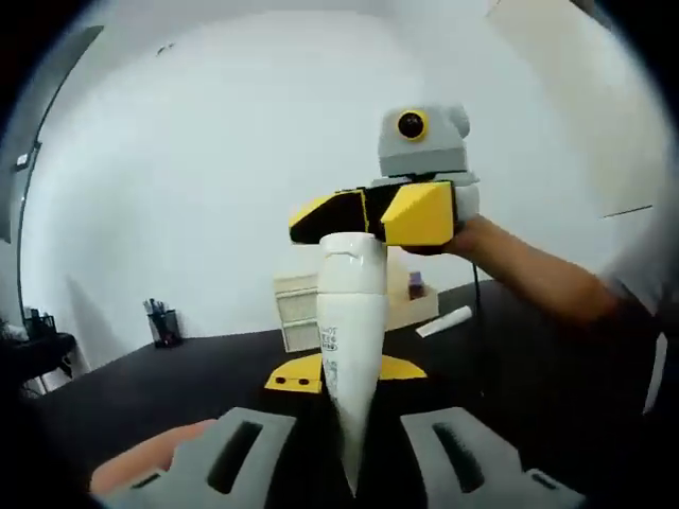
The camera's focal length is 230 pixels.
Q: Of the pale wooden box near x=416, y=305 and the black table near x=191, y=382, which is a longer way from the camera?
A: the pale wooden box
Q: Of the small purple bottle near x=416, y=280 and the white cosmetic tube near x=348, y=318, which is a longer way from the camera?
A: the small purple bottle
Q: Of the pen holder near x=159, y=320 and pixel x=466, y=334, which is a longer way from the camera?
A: the pen holder near x=159, y=320
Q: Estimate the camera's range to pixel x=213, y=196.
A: about 58.8 cm
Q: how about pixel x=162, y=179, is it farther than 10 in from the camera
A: yes
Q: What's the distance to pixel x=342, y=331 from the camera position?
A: about 7.4 cm
